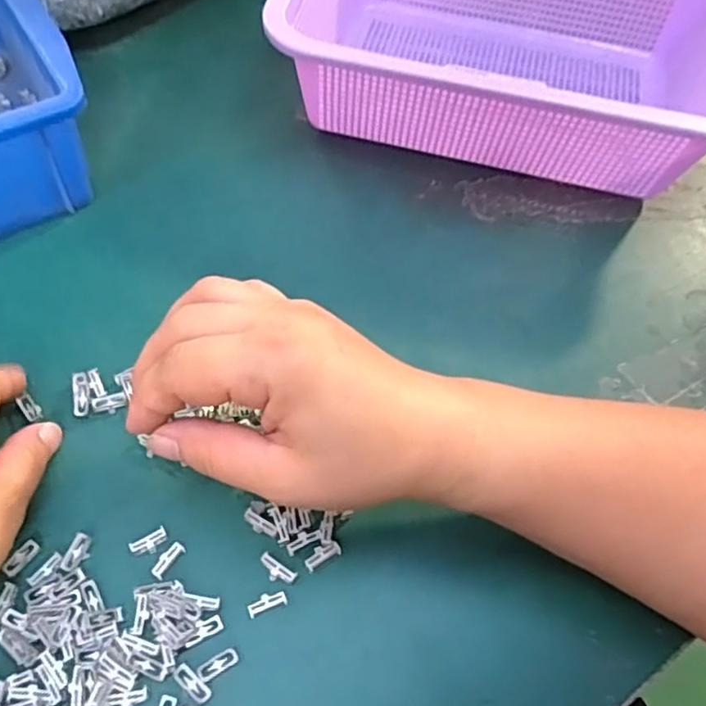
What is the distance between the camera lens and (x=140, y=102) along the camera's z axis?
1.375ft

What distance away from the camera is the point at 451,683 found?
25.2 centimetres

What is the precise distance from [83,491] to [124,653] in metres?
0.08

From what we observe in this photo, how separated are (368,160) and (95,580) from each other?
0.932 ft

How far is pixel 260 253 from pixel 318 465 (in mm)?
181

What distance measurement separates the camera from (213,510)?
27.8 cm

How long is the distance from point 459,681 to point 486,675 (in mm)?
11

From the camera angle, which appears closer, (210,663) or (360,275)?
(210,663)

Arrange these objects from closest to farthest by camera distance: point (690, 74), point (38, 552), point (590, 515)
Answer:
1. point (590, 515)
2. point (38, 552)
3. point (690, 74)

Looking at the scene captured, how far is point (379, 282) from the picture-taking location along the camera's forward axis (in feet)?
1.17

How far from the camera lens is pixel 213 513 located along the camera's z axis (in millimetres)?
277

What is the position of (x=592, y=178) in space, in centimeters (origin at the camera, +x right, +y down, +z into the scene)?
(13.5, -9.8, 39.6)

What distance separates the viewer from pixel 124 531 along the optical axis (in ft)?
0.88

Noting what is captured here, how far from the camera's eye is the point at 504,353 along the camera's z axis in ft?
1.12

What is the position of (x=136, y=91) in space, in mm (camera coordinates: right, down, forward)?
(-144, -171, 426)

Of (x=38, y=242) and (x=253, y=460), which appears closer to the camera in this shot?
(x=253, y=460)

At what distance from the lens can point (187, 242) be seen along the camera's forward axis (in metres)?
0.36

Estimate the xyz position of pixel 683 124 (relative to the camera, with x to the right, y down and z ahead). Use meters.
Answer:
(0.157, -0.108, 0.338)

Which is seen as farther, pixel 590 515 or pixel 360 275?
pixel 360 275

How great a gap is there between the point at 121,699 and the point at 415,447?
14.8 cm

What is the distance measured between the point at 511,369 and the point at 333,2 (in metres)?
0.27

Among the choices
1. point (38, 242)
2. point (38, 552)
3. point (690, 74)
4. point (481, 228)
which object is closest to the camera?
point (38, 552)

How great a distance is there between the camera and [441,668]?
254 mm
